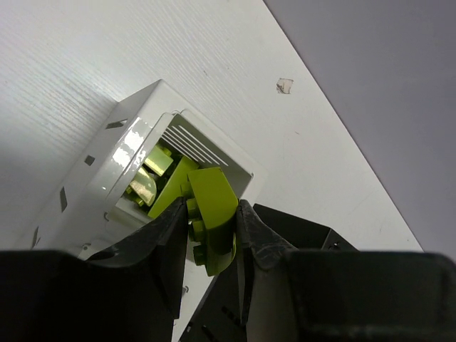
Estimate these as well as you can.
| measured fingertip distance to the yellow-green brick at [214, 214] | 1.5 centimetres. |
